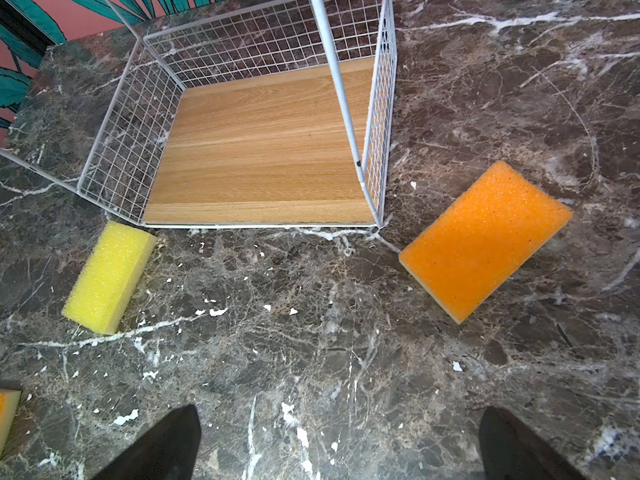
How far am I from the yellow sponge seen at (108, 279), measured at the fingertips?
36.2 centimeters
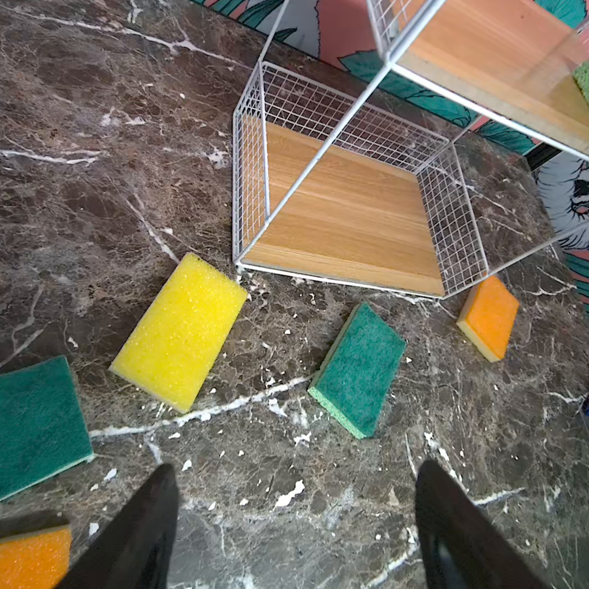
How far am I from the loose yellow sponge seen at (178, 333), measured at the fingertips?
24.5 centimeters
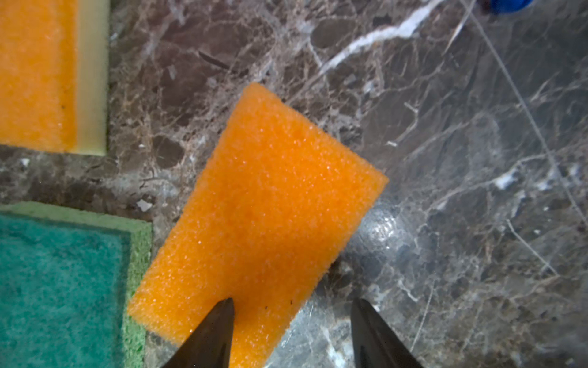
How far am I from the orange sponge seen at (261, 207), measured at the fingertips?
4.5 centimeters
